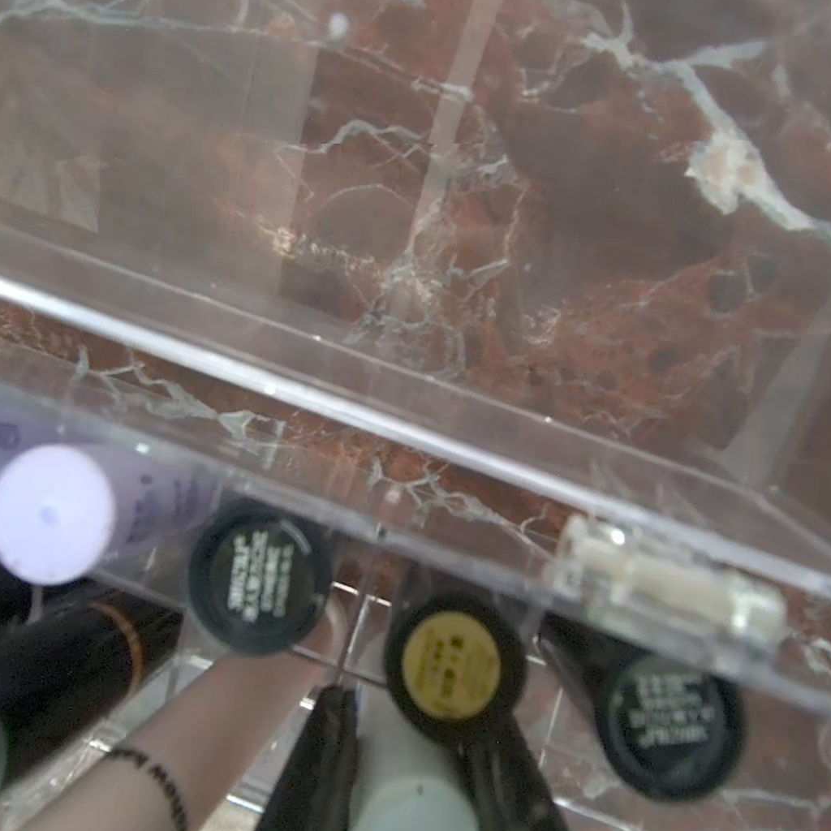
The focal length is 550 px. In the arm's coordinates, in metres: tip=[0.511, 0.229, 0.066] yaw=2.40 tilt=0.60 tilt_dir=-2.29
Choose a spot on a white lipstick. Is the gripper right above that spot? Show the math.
White lipstick: pixel (412, 824)
Where the gripper would land: (409, 708)
Error right in the picture ≈ 0.001 m
Error up in the picture ≈ -0.002 m
Picture right, in the arm's axes = (cos(yaw), sin(yaw)) = (cos(2.40), sin(2.40)) = (-0.737, 0.675)
Picture up, in the arm's axes = (-sin(yaw), cos(yaw)) = (-0.675, -0.737)
Move = error right × picture right + error up × picture up = 0.001 × (-0.737, 0.675) + (-0.002) × (-0.675, -0.737) = (0.001, 0.002) m
Target = tip + move = (0.511, 0.229) + (0.001, 0.002) = (0.512, 0.231) m
Distance to move = √(0.001² + 0.002²) = 0.002 m
Lined up (within 0.02 m)? 0.002 < 0.02, so yes
